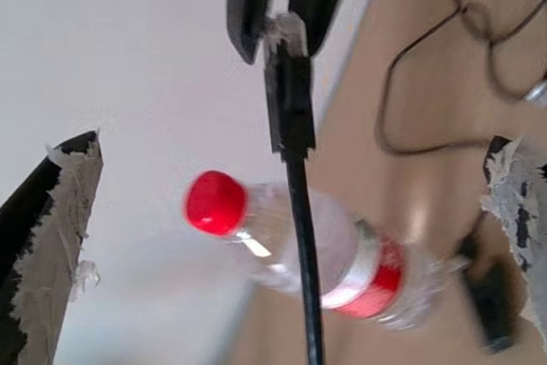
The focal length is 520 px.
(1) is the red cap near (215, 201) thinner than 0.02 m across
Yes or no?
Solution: No.
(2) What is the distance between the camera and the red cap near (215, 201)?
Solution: Around 266 mm.
